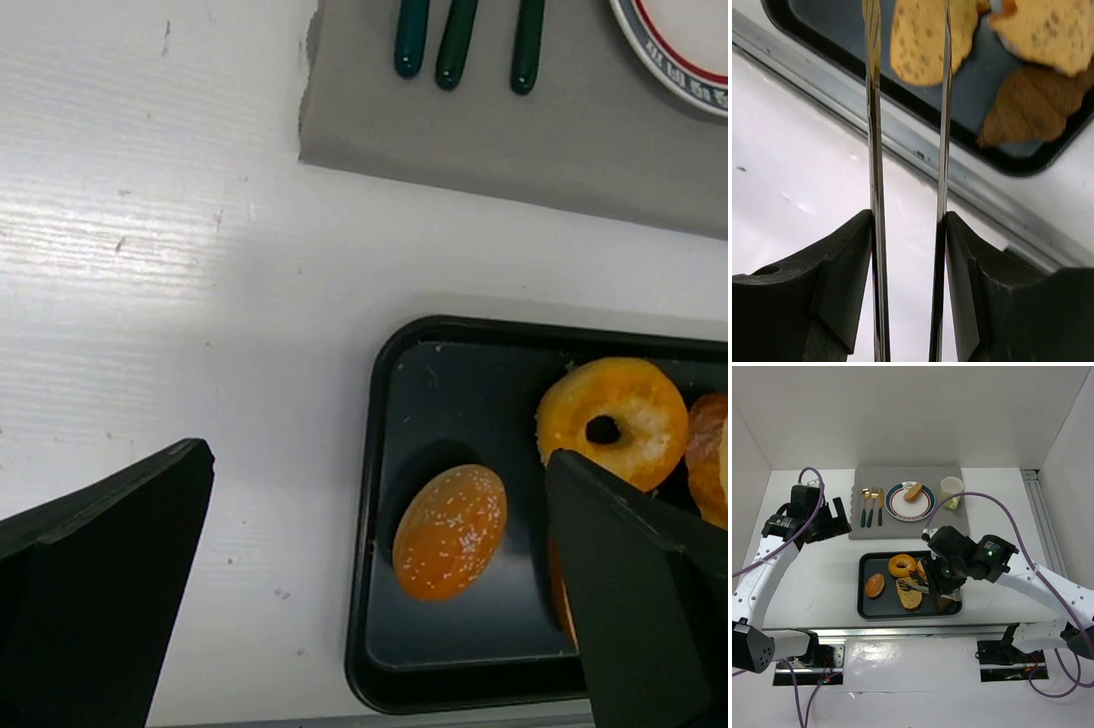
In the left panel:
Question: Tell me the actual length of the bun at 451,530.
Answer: 84 mm

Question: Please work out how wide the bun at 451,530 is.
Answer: 55 mm

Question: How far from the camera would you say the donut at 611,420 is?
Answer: 378 mm

